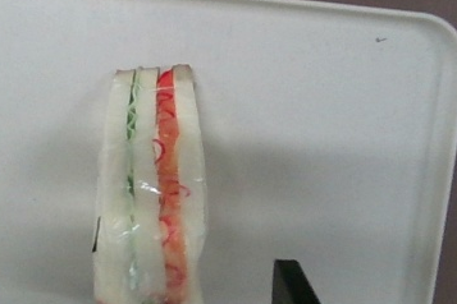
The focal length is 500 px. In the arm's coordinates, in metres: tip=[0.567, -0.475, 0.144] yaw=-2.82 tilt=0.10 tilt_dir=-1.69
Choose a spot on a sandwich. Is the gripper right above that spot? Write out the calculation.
Sandwich: at (149, 208)
Spot straight below the gripper: (141, 210)
Error right in the picture ≈ 0.004 m
Error up in the picture ≈ 0.000 m
Picture right, in the arm's axes = (cos(yaw), sin(yaw)) = (cos(-2.82), sin(-2.82)) = (-0.949, -0.316)
Picture up, in the arm's axes = (-sin(yaw), cos(yaw)) = (0.316, -0.949)
Move = error right · picture right + error up · picture up = 0.004 · (-0.949, -0.316) + 0.000 · (0.316, -0.949) = (-0.004, -0.001) m
Goal = tip + move = (0.567, -0.475) + (-0.004, -0.001) = (0.563, -0.476) m
Length of the move = √((-0.004)² + (-0.001)²) = 0.004 m
Lined up (within 0.02 m)? 0.004 < 0.02, so yes
